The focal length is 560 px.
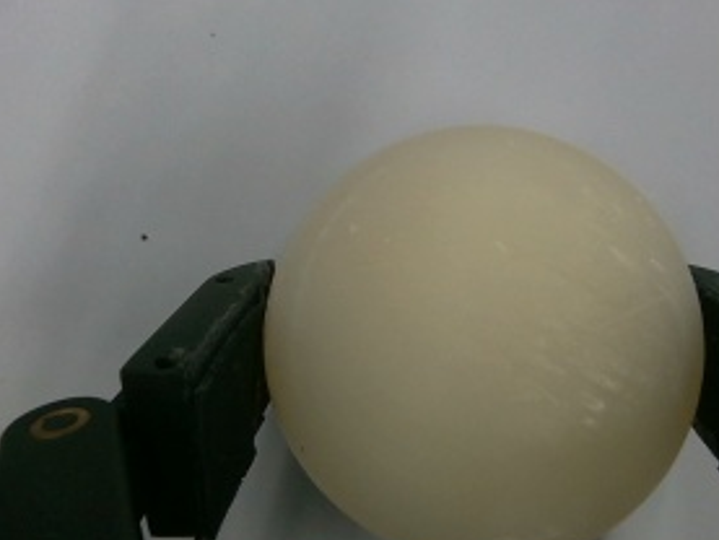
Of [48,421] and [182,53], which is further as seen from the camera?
[182,53]

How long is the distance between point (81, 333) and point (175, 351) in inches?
2.25

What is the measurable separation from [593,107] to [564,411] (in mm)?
75

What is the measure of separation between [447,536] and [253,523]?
0.174 feet

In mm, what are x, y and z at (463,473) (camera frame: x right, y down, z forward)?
(13, 25, 69)

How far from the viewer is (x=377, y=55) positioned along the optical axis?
0.120m

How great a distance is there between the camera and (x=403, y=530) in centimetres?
7.1

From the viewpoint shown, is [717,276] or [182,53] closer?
[717,276]

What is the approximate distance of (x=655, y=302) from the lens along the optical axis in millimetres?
71

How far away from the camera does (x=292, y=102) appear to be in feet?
0.395

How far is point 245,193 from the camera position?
4.67 inches

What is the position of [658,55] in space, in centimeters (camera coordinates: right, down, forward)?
(6.6, -4.7, 11.6)

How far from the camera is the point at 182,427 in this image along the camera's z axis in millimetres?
67

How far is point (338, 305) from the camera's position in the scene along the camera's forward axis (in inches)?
2.97

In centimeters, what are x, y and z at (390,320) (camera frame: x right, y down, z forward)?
(0.4, 0.6, 7.2)

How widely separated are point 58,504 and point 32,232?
3.21 inches

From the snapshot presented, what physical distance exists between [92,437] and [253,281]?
31mm

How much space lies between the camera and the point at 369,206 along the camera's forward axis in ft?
0.256

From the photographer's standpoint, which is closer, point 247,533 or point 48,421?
point 48,421

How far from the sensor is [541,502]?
68 millimetres
